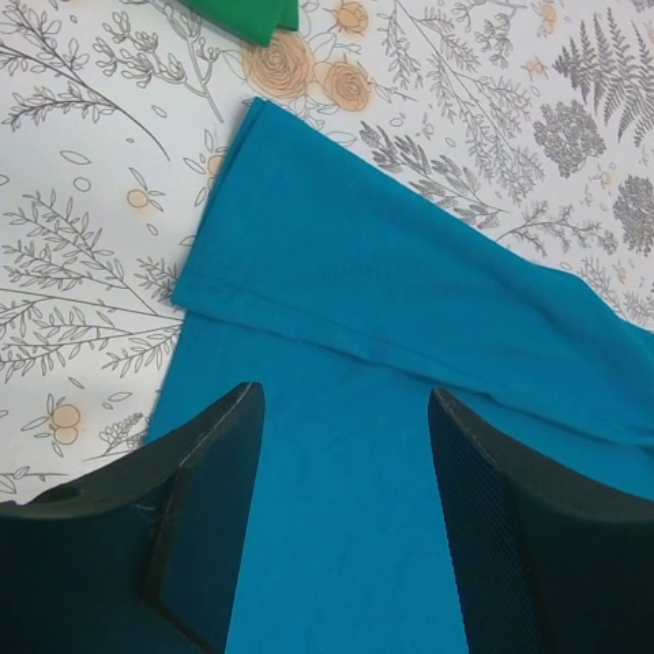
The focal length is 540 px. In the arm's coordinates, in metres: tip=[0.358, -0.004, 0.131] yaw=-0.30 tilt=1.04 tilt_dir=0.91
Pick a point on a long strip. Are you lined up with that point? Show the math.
Long strip: at (468, 314)
Where the gripper would land if it went straight down: (218, 384)
Error right in the picture ≈ 0.150 m
Error up in the picture ≈ 0.040 m
Picture right, in the arm's axes = (cos(yaw), sin(yaw)) = (cos(-0.30), sin(-0.30)) = (0.955, -0.296)
Picture up, in the arm's axes = (-sin(yaw), cos(yaw)) = (0.296, 0.955)
Move = error right × picture right + error up × picture up = 0.150 × (0.955, -0.296) + 0.040 × (0.296, 0.955) = (0.155, -0.006) m
New position = tip + move = (0.358, -0.004) + (0.155, -0.006) = (0.513, -0.010) m
Distance to move = √(0.155² + (-0.006)²) = 0.155 m
Lined up (within 0.02 m)? 0.155 ≥ 0.02, so no
